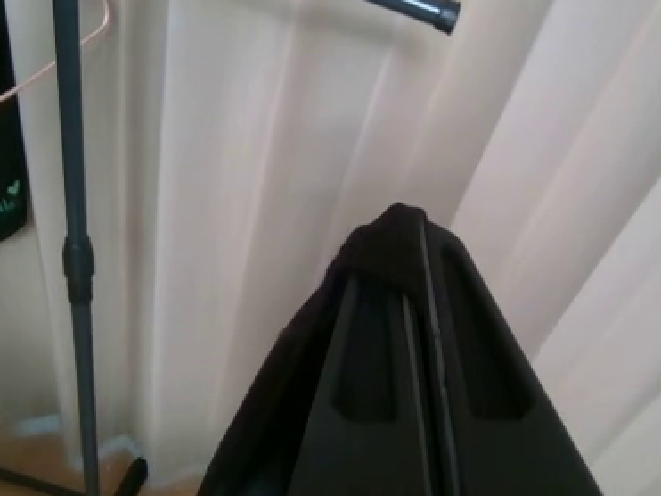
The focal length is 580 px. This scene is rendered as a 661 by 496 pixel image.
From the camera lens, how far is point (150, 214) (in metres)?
0.830

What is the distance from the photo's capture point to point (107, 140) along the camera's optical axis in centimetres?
85.4

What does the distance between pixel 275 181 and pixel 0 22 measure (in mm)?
384

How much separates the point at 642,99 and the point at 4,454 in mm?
1406

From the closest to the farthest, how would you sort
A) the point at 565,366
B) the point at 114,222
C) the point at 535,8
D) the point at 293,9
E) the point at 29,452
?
1. the point at 535,8
2. the point at 293,9
3. the point at 565,366
4. the point at 114,222
5. the point at 29,452

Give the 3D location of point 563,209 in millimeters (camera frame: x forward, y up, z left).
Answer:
(680, 45, -280)

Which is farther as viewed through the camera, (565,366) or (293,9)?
(565,366)

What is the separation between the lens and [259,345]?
1.001 metres

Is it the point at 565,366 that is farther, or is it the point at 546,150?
the point at 565,366

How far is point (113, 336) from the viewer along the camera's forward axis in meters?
1.127

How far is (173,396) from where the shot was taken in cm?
113.3

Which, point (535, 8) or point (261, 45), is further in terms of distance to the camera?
point (261, 45)

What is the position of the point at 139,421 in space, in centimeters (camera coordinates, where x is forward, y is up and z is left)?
(126.1, -37.6, 40.8)

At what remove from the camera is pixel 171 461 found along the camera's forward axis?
4.245 ft

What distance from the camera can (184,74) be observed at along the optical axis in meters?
0.690

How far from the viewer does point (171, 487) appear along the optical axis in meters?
1.330

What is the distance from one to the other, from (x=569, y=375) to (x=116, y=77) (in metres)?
0.755

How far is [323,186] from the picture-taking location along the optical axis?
2.464ft

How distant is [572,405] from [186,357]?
2.178 ft

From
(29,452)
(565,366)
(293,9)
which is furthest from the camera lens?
(29,452)

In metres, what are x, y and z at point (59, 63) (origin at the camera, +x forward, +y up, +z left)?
(0.515, 0.158, 0.232)

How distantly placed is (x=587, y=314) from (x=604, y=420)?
0.209 metres

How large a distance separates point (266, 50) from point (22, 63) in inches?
11.74
